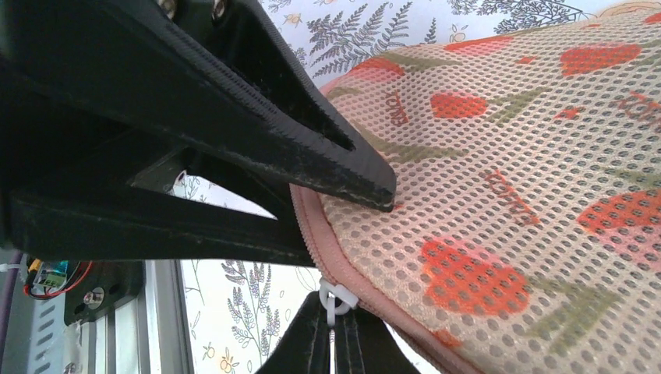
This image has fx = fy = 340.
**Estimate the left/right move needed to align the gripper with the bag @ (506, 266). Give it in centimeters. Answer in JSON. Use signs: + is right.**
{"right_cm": 3.7}

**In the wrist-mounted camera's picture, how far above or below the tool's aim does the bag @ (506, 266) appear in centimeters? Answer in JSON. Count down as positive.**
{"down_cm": -2.4}

